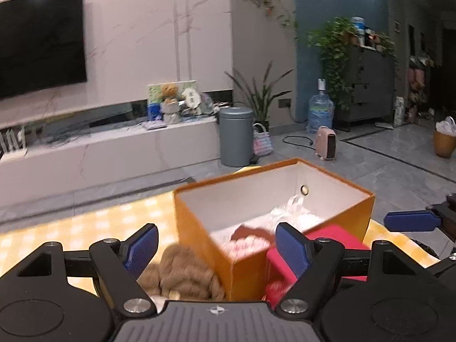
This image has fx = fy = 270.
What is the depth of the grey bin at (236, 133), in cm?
181.1
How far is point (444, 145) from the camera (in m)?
1.758
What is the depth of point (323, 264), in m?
0.077
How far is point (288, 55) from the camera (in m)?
2.321
